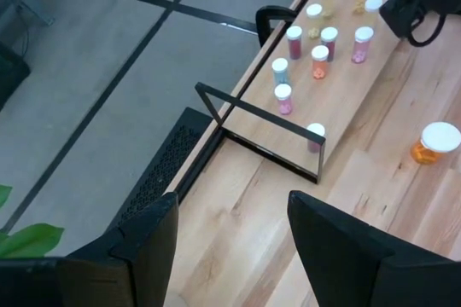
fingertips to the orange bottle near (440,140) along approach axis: 0.277m
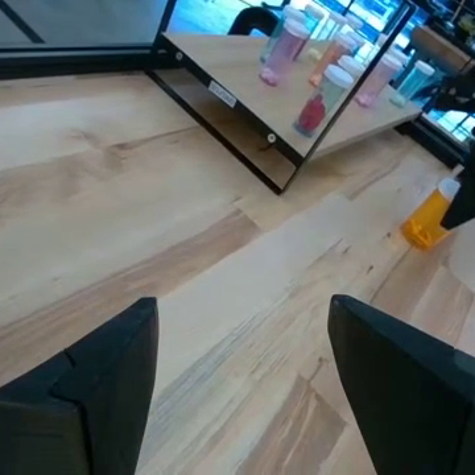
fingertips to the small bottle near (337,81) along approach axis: 0.296m
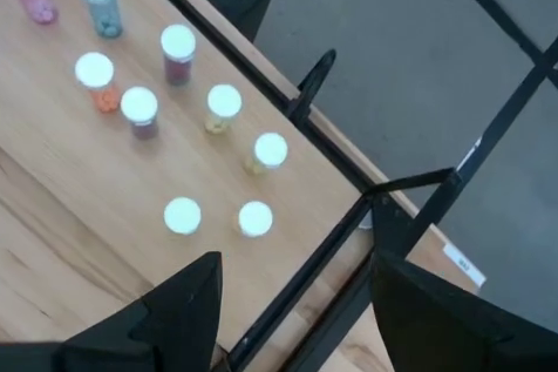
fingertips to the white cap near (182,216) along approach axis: 0.158m
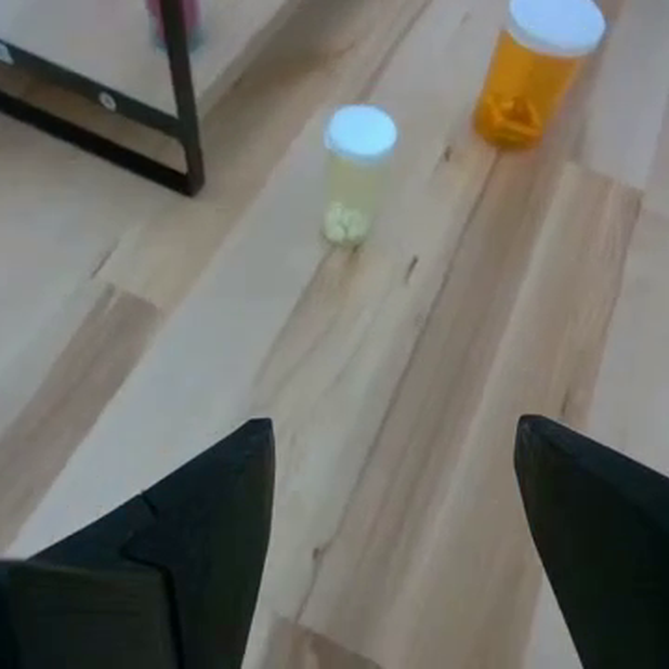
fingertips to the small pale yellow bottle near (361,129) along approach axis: 0.145m
